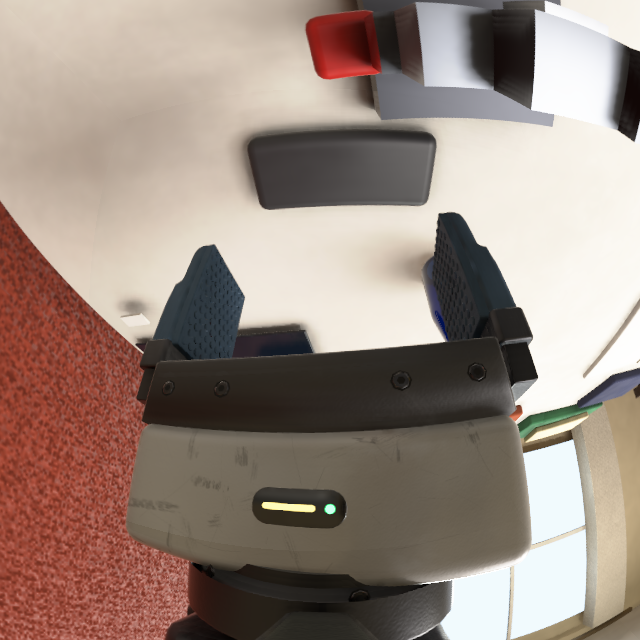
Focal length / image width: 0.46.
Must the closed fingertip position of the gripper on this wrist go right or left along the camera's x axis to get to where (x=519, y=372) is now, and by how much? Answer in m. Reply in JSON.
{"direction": "right", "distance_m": 0.047}

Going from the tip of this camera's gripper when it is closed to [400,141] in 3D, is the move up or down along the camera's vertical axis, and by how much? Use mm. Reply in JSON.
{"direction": "up", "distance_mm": 87}

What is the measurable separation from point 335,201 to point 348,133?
0.053m

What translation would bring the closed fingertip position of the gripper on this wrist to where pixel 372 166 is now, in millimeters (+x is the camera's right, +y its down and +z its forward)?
(31, -75, 49)

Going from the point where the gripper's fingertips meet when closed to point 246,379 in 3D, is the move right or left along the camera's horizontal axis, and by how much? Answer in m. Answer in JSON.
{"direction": "left", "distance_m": 0.022}

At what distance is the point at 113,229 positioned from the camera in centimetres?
23.6

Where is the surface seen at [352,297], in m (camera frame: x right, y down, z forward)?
(0.035, -0.024, 0.317)

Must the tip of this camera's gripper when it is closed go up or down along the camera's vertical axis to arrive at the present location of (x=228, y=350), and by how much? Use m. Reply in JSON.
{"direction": "down", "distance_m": 0.041}

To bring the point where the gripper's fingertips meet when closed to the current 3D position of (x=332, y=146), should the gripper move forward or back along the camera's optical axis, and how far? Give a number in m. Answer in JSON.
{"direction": "forward", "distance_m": 0.038}

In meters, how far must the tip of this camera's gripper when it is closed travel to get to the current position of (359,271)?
0.161

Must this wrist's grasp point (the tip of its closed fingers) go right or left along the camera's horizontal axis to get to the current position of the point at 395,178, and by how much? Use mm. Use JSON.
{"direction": "right", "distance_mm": 48}

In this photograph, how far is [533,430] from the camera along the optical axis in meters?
0.762

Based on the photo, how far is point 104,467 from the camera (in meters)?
0.365

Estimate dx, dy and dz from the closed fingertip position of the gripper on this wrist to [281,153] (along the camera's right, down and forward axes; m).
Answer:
(-0.029, -0.082, 0.043)

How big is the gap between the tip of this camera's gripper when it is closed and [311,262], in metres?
0.151

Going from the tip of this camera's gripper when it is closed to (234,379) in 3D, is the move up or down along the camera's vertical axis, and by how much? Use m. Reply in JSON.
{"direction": "down", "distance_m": 0.042}

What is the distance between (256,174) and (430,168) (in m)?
0.121

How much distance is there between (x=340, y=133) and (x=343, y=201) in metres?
0.052

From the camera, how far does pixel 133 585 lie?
1.028 feet

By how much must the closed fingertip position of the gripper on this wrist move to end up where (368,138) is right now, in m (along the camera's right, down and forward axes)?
(0.027, -0.088, 0.033)
